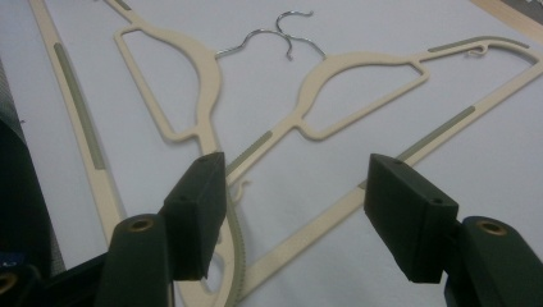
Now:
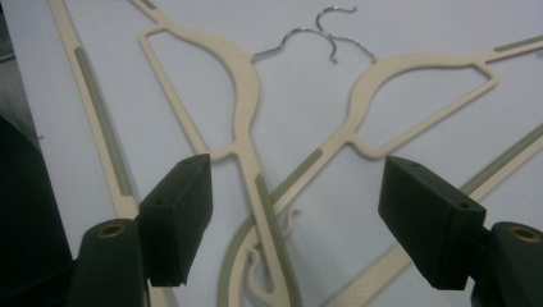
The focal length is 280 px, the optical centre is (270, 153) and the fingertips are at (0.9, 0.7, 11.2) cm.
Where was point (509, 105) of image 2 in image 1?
[436, 96]
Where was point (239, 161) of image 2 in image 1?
[199, 141]
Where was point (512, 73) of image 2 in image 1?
[442, 70]
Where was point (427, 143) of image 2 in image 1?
[363, 127]
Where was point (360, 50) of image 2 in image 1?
[313, 49]
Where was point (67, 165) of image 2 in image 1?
[46, 145]
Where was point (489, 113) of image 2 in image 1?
[419, 103]
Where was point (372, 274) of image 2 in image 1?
[304, 232]
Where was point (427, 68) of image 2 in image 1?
[369, 65]
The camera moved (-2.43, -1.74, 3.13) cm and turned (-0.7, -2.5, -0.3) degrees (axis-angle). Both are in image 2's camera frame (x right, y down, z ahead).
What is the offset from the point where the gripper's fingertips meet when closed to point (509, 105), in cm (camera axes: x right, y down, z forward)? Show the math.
Match in image 1: (436, 96)
Lens distortion: small
With the camera's turn undone = (436, 96) rotated by (0.7, 2.5, 0.3) degrees = (454, 92)
Disparity in x = 454 − 509 = -55 px
Pixels from centre = 454 − 270 = 184 px
Depth = (focal length × move right − pixels from centre × move ahead) ÷ disparity = (280 × (-2.43) − 184 × 3.13) ÷ (-55) = (-680.4 − 575.92) ÷ (-55) = -1256.32 ÷ (-55) = 22.8 cm
Right of the camera ≈ 19.6 cm
Down from the camera ≈ -4.0 cm
From the fingertips = (right, down, depth) − fingertips = (19.6, -4.0, 22.8) − (0.9, 0.7, 11.2) = (18.7, -4.7, 11.6) cm
Between the fingers? no
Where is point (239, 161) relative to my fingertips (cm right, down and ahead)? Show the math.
Match in image 1: (199, 141)
Lens distortion: small
With the camera's turn undone = (199, 141) rotated by (0.7, 2.5, 0.3) degrees = (212, 137)
Disparity in x = 212 − 239 = -27 px
Pixels from centre = 212 − 270 = -58 px
Depth = (focal length × move right − pixels from centre × move ahead) ÷ disparity = (280 × (-2.43) − (-58) × 3.13) ÷ (-27) = (-680.4 − (-181.54)) ÷ (-27) = -498.86 ÷ (-27) = 18.5 cm
Right of the camera = (x − centre x) × depth ÷ focal length = (239 − 270) × 18.5 ÷ 280 = -2.0 cm
Down from the camera = (y − centre y) × depth ÷ focal length = (161 − 153) × 18.5 ÷ 280 = 0.5 cm
From the fingertips = (right, down, depth) − fingertips = (-2.0, 0.5, 18.5) − (0.9, 0.7, 11.2) = (-2.9, -0.2, 7.3) cm
Between the fingers? no
